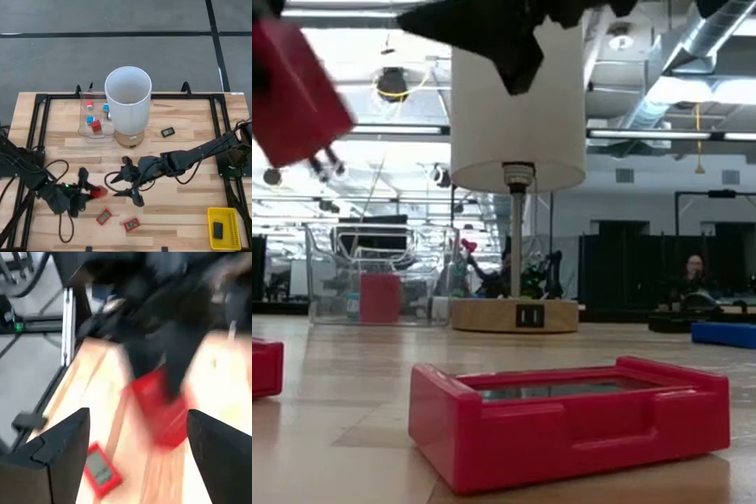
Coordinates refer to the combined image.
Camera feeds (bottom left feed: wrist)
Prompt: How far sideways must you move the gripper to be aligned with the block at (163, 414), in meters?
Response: right 0.023

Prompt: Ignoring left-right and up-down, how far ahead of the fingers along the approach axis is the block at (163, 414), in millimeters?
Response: 56

